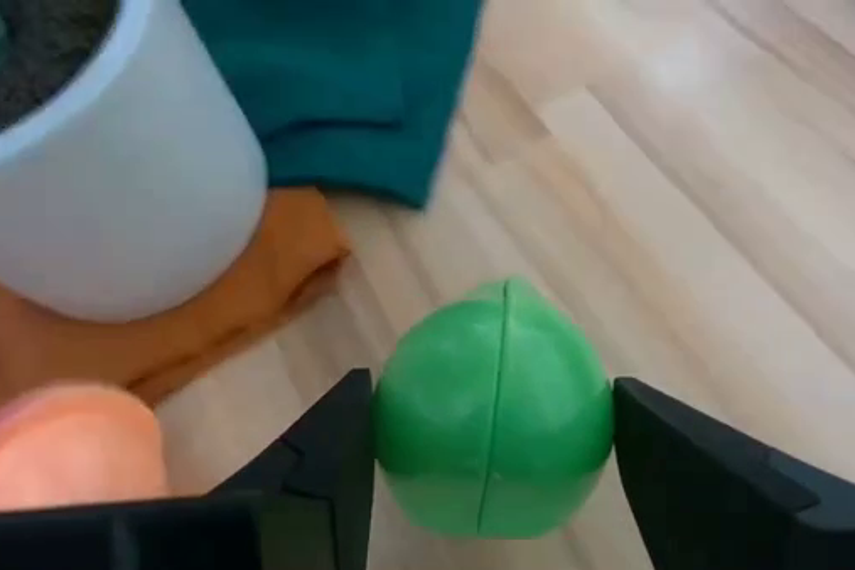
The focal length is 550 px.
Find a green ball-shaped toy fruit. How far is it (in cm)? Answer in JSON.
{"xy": [493, 393], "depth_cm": 9.3}
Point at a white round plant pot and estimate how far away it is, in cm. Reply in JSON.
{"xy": [96, 208], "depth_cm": 13.3}
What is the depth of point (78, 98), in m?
0.116
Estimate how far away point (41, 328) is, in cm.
17.5
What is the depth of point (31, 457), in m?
0.115
